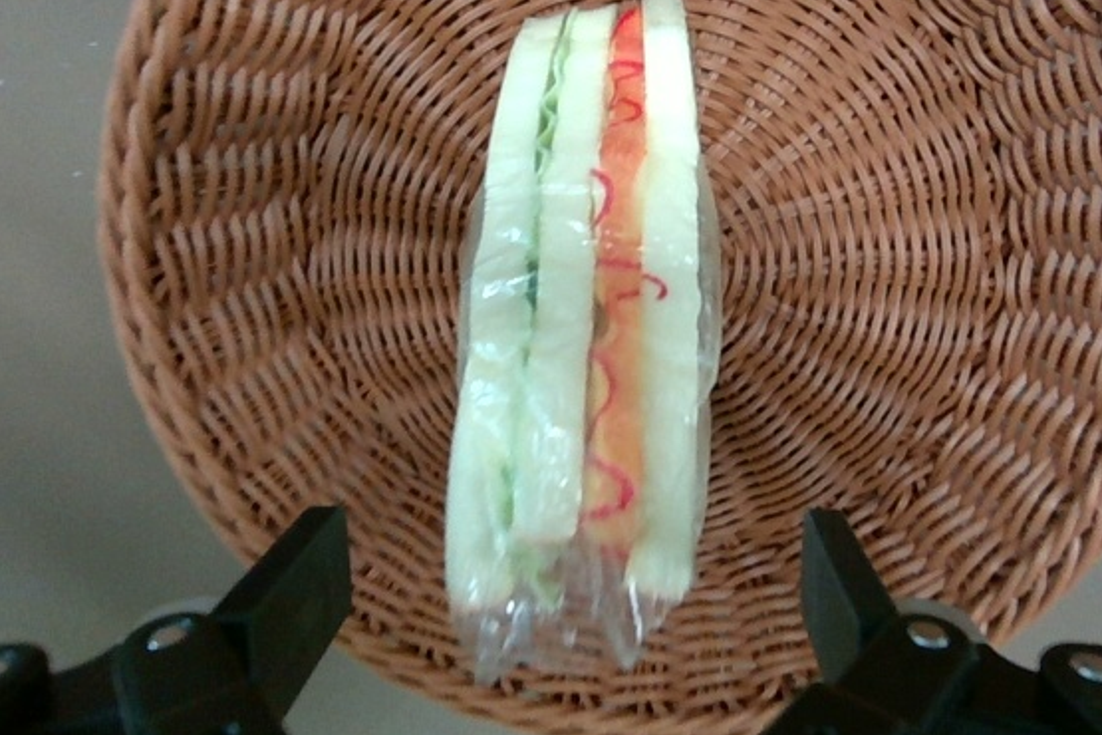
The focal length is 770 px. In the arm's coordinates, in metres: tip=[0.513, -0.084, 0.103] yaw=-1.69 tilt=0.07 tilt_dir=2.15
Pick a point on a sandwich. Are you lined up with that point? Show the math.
Sandwich: pixel (586, 364)
Where the gripper would land: (581, 521)
Error right in the picture ~ 0.003 m
Error up in the picture ~ 0.037 m
Picture right, in the arm's axes = (cos(yaw), sin(yaw)) = (cos(-1.69), sin(-1.69)) = (-0.119, -0.993)
Picture up, in the arm's axes = (-sin(yaw), cos(yaw)) = (0.993, -0.119)
Move = error right * picture right + error up * picture up = 0.003 * (-0.119, -0.993) + 0.037 * (0.993, -0.119) = (0.036, -0.007) m
Goal = tip + move = (0.513, -0.084) + (0.036, -0.007) = (0.549, -0.091) m
Distance to move = sqrt(0.036**2 + (-0.007)**2) = 0.037 m
Lined up (within 0.02 m)? 0.037 >= 0.02, so no
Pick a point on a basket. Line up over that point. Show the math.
Basket: pixel (952, 185)
Where the gripper would land: (581, 521)
Error right in the picture ~ 0.102 m
Error up in the picture ~ 0.063 m
Picture right, in the arm's axes = (cos(yaw), sin(yaw)) = (cos(-1.69), sin(-1.69)) = (-0.119, -0.993)
Picture up, in the arm's axes = (-sin(yaw), cos(yaw)) = (0.993, -0.119)
Move = error right * picture right + error up * picture up = 0.102 * (-0.119, -0.993) + 0.063 * (0.993, -0.119) = (0.050, -0.109) m
Goal = tip + move = (0.513, -0.084) + (0.050, -0.109) = (0.563, -0.193) m
Distance to move = sqrt(0.050**2 + (-0.109)**2) = 0.120 m
Already lined up (within 0.02 m)? 0.120 >= 0.02, so no
